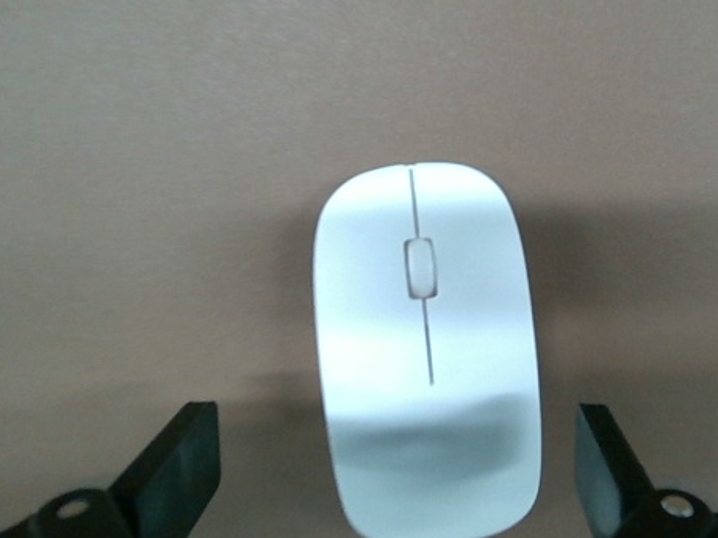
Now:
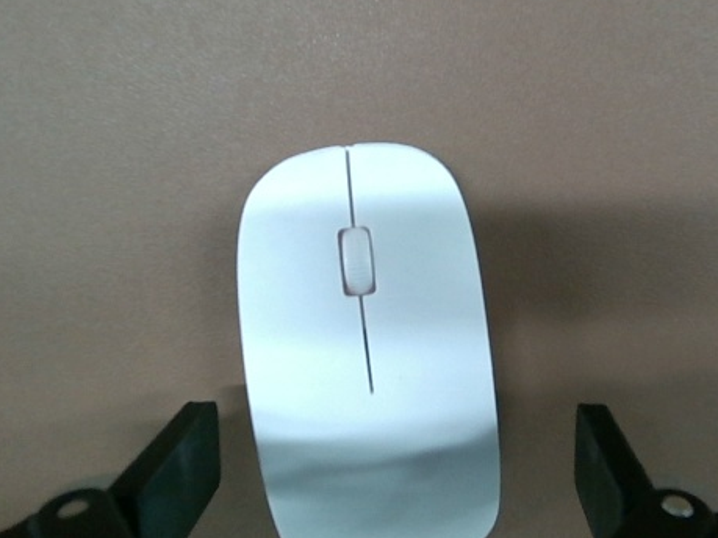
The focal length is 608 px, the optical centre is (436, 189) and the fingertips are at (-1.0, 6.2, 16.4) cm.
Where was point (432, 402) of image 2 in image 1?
[484, 390]
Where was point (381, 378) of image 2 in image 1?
[440, 371]
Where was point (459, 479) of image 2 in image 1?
[505, 456]
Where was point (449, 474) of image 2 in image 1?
[497, 451]
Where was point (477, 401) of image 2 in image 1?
[523, 389]
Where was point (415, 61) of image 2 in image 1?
[470, 89]
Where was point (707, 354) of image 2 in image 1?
out of view
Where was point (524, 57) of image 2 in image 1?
[567, 86]
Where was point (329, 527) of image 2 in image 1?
[387, 498]
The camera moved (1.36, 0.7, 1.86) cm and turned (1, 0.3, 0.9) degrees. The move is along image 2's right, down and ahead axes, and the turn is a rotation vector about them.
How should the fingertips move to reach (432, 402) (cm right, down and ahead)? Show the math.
Same point in image 1: (484, 390)
Lens distortion: small
With the camera's turn undone = (484, 390) rotated by (-1, -0.3, -0.9) degrees = (484, 401)
Disparity in x = 484 - 432 = 52 px
Pixels from centre = 484 - 436 = 48 px
Depth = (focal length * move right - pixels from centre * move ahead) / disparity = (608 * 1.36 - 48 * 1.86) / 52 = (826.88 - 89.28) / 52 = 737.6 / 52 = 14.2 cm
Right of the camera = (x - centre x) * depth / focal length = (432 - 436) * 14.2 / 608 = -0.1 cm
Down from the camera = (y - centre y) * depth / focal length = (402 - 189) * 14.2 / 608 = 5.0 cm
From the fingertips = (right, down, depth) - fingertips = (-0.1, 5.0, 14.2) - (-1.0, 6.2, 16.4) = (0.9, -1.2, -2.2) cm
Between the fingers? maybe
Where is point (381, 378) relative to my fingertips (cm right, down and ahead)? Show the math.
Same point in image 1: (440, 371)
Lens distortion: small
With the camera's turn undone = (440, 371) rotated by (-1, -0.3, -0.9) degrees = (440, 383)
Disparity in x = 440 - 381 = 59 px
Pixels from centre = 440 - 436 = 4 px
Depth = (focal length * move right - pixels from centre * move ahead) / disparity = (608 * 1.36 - 4 * 1.86) / 59 = (826.88 - 7.44) / 59 = 819.44 / 59 = 13.9 cm
Right of the camera = (x - centre x) * depth / focal length = (381 - 436) * 13.9 / 608 = -1.3 cm
Down from the camera = (y - centre y) * depth / focal length = (378 - 189) * 13.9 / 608 = 4.3 cm
From the fingertips = (right, down, depth) - fingertips = (-1.3, 4.3, 13.9) - (-1.0, 6.2, 16.4) = (-0.3, -1.9, -2.5) cm
Between the fingers? no
